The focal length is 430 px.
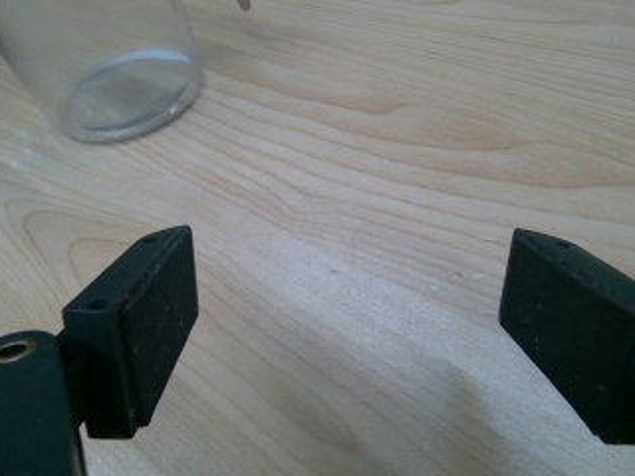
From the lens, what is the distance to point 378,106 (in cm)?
19.1

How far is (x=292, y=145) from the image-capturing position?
7.12 inches

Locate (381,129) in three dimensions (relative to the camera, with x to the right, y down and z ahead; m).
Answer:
(0.027, -0.045, 0.181)

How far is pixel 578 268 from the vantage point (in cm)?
7.6

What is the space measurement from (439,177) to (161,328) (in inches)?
4.67

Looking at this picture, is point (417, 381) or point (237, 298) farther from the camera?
point (237, 298)

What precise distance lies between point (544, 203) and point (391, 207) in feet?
0.17

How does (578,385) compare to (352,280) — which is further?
(352,280)

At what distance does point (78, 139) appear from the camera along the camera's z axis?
0.19m

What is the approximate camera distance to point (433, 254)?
14.3cm

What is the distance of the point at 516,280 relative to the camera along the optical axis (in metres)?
0.09

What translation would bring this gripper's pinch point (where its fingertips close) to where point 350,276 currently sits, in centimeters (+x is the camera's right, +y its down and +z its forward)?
(0.3, 0.6, 2.8)

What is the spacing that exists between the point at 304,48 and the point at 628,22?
0.517 ft

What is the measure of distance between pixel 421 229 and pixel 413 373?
0.167 feet

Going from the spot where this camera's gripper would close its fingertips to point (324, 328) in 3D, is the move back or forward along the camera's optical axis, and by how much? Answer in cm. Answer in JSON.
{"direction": "forward", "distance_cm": 1.9}

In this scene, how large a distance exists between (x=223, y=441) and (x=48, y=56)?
0.14 metres

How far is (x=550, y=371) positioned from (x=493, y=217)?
0.08 meters

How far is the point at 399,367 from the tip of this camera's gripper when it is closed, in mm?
35

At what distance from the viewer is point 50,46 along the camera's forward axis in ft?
0.49

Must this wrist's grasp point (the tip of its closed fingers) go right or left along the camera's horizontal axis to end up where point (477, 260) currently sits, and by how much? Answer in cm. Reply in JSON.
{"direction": "right", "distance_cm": 4.4}

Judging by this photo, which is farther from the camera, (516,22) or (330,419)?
(516,22)

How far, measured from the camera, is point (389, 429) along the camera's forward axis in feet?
0.37

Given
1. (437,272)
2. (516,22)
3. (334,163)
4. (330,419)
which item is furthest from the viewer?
(516,22)

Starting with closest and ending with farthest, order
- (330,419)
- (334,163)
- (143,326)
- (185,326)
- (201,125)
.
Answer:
(143,326), (185,326), (330,419), (334,163), (201,125)

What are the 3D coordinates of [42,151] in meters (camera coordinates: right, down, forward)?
(-0.127, -0.040, 0.197)

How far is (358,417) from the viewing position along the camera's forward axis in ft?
0.38

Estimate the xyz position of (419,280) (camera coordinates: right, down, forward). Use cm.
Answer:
(3.2, 1.4, 13.7)
